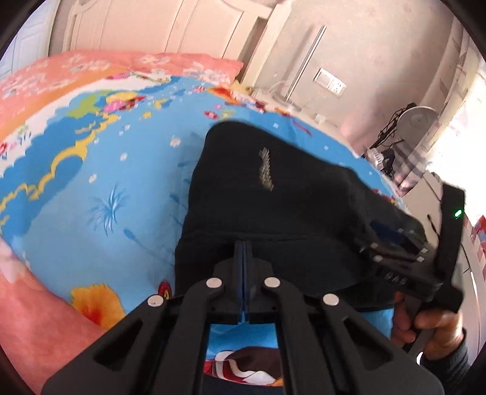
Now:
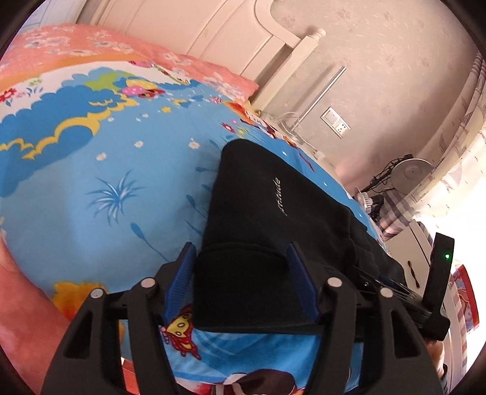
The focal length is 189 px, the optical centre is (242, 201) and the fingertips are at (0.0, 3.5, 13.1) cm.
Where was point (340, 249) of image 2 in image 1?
[340, 216]
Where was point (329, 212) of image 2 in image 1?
[326, 179]
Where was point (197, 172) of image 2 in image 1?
[179, 168]
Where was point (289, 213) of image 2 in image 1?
[279, 187]
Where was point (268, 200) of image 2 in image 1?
[252, 179]
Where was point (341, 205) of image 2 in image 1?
[341, 168]
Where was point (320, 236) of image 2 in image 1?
[315, 205]
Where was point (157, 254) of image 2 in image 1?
[147, 252]
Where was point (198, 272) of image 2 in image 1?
[177, 261]
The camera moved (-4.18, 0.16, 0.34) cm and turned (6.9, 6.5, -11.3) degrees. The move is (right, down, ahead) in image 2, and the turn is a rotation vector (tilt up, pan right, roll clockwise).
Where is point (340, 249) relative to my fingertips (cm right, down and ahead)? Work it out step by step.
Match in image 1: (340, 216)
Lens distortion: too large to triangulate
Depth ~ 21.5 cm
Right of the camera ~ 12.7 cm
Down from the camera ~ 6.2 cm
Offset = (right, down, depth) - fingertips = (12.7, 6.2, 21.5) - (0.0, 3.5, 13.1) = (12.7, 2.7, 8.4) cm
Would the fingertips close on that exact spot? no
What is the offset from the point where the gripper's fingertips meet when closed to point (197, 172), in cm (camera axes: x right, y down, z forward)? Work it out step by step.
Match in image 1: (179, 168)
Lens distortion: small
Without the rotation = (179, 168) rotated by (-6.9, -6.5, 11.3) degrees = (161, 176)
Disparity in x = 161 - 197 = -36 px
Pixels from centre = 161 - 242 = -81 px
Depth = (focal length * move right - pixels from centre * move ahead) / disparity = (189 * (-4.18) - (-81) * 0.34) / (-36) = (-790.02 - (-27.54)) / (-36) = -762.48 / (-36) = 21.2 cm
Right of the camera ~ -5.3 cm
Down from the camera ~ -3.4 cm
Offset = (right, down, depth) - fingertips = (-5.3, -3.4, 21.2) - (0.0, 3.5, 13.1) = (-5.3, -6.9, 8.1) cm
Would the fingertips close on that exact spot? no
